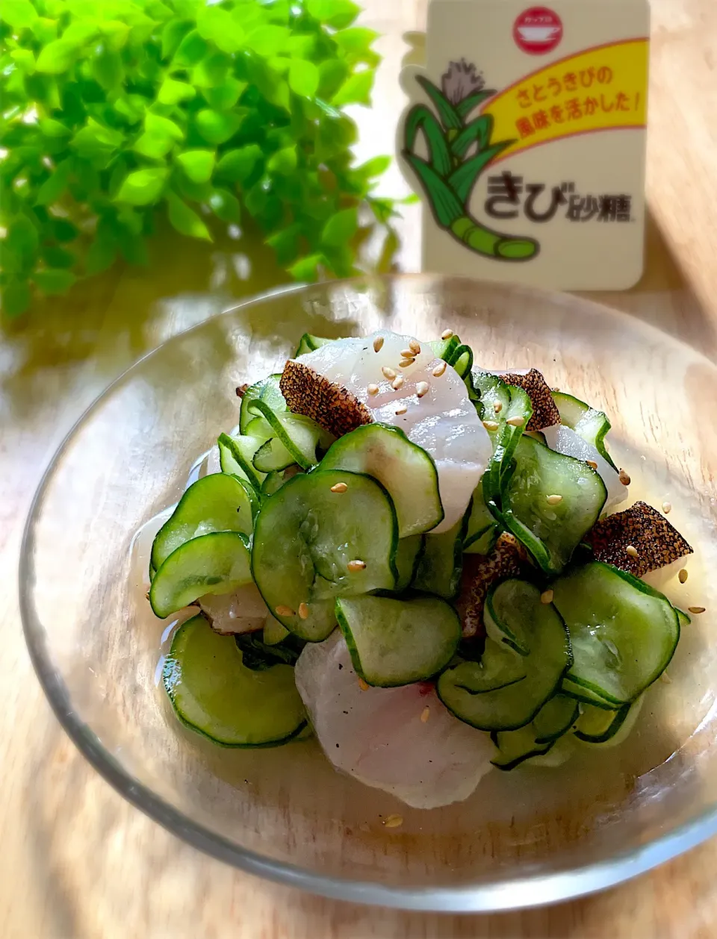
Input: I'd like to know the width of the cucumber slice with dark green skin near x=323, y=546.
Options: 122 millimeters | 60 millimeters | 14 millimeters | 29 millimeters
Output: 29 millimeters
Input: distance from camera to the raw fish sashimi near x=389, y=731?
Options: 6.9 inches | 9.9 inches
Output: 9.9 inches
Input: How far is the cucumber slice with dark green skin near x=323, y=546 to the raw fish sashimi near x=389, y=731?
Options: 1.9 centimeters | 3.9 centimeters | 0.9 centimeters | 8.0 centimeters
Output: 3.9 centimeters
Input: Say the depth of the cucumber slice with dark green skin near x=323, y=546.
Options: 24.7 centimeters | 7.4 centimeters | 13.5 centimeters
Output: 24.7 centimeters
